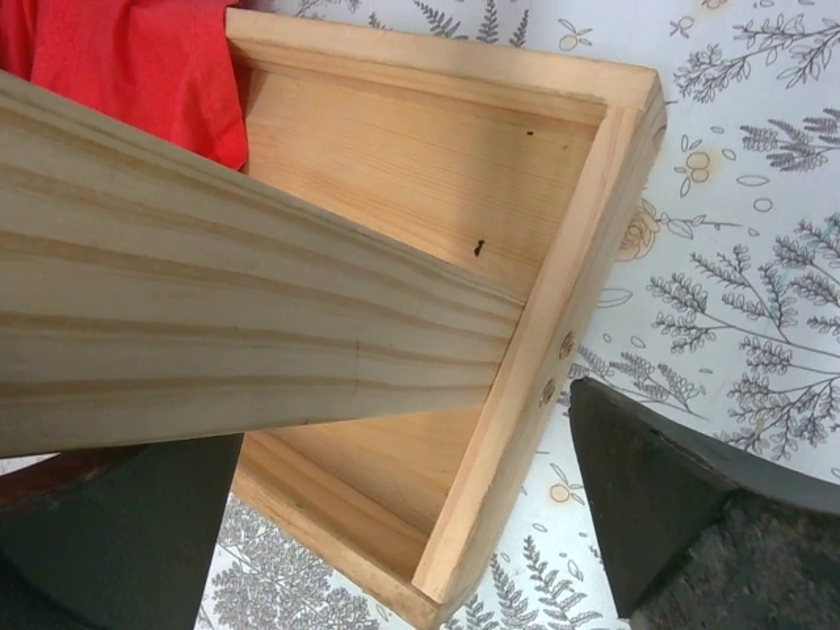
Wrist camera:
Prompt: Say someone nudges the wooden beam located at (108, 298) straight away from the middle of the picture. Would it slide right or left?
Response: Left

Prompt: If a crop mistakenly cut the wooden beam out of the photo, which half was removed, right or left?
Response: Left

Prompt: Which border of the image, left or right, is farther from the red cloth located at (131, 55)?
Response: Right

